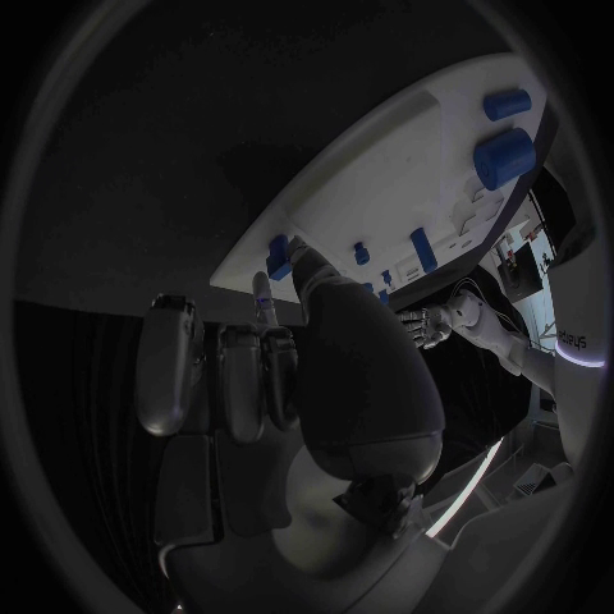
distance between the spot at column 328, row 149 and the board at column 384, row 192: 4.7 centimetres
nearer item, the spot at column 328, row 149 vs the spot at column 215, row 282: The spot at column 328, row 149
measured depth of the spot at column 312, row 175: 9.5 centimetres
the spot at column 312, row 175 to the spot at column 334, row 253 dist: 7.0 centimetres
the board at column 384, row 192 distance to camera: 10.4 centimetres
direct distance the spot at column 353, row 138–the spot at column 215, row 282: 16.2 centimetres
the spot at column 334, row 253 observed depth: 15.6 centimetres
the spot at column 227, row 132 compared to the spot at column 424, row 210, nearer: The spot at column 227, row 132
